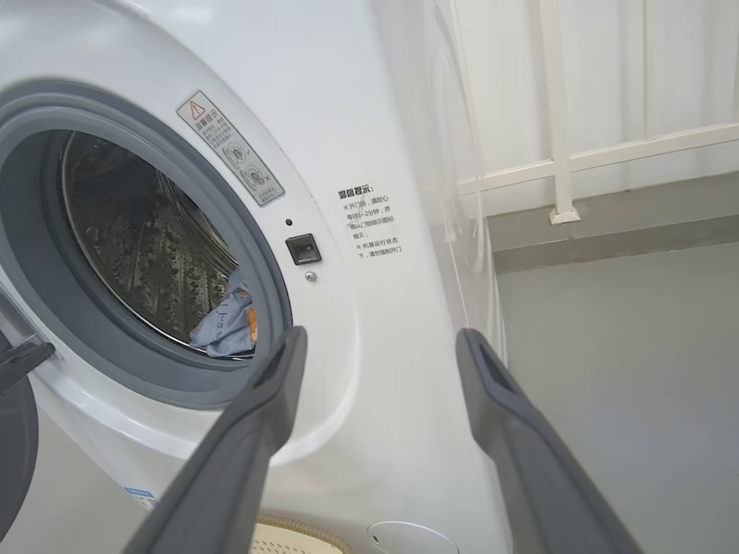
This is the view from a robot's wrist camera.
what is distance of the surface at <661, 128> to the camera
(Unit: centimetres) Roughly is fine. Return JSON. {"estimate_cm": 75}
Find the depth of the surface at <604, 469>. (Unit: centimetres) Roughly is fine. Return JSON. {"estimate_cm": 48}
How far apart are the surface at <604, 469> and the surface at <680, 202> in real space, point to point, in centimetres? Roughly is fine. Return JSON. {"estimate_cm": 64}
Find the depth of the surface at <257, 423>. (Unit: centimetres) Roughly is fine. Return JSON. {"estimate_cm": 7}
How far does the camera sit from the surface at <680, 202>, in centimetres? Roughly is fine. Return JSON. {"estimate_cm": 79}
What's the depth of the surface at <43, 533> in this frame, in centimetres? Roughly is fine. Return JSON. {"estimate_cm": 66}
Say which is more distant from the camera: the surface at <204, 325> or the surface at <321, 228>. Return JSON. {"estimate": "surface at <204, 325>"}
